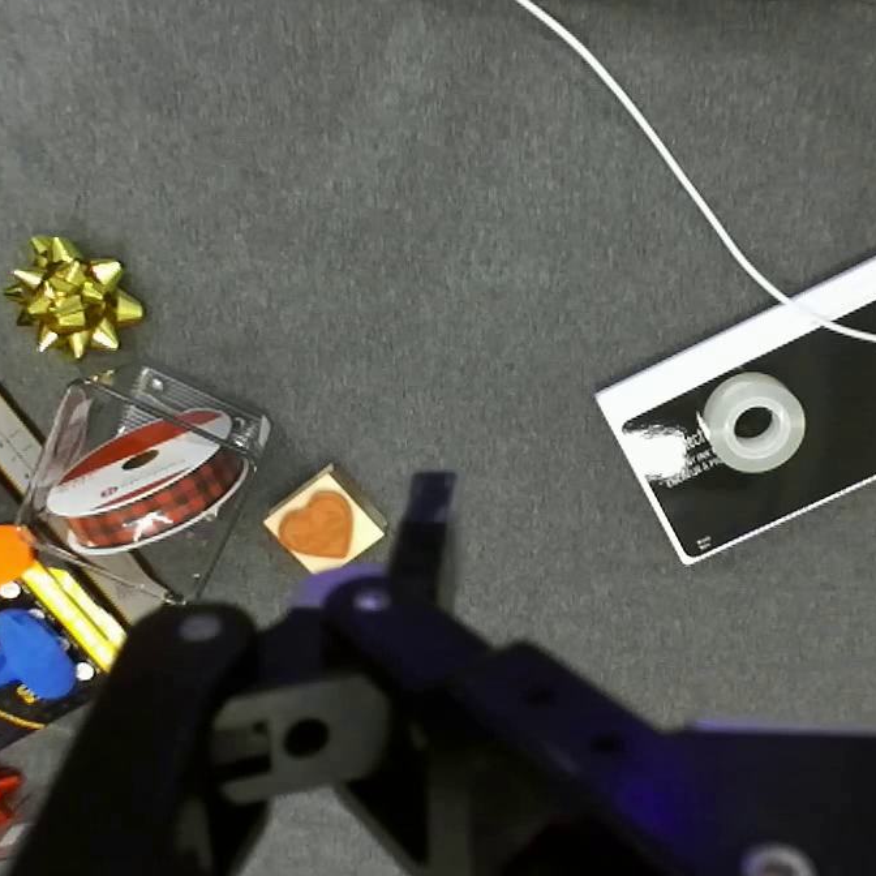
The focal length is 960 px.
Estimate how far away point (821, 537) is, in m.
0.584
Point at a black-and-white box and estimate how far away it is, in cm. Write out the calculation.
Position in the image: (862, 419)
Edge pixels: (754, 315), (842, 495)
Size in pixels = √((842 − 754)² + (495 − 315)²) = 200 px
Real size ≈ 12.1 cm
Depth = focal length × real size / size in pixels = 960 × 12.1 / 200 = 58.1 cm
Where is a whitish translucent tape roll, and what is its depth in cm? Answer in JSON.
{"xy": [784, 426], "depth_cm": 53.7}
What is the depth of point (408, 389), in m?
0.553
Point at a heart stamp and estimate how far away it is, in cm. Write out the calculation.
Position in the image: (325, 528)
Edge pixels: (297, 489), (352, 560)
Size in pixels = √((352 − 297)² + (560 − 489)²) = 90 px
Real size ≈ 5.3 cm
Depth = focal length × real size / size in pixels = 960 × 5.3 / 90 = 56.5 cm
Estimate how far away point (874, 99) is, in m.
0.504
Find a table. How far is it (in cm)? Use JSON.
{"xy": [446, 226], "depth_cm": 52.4}
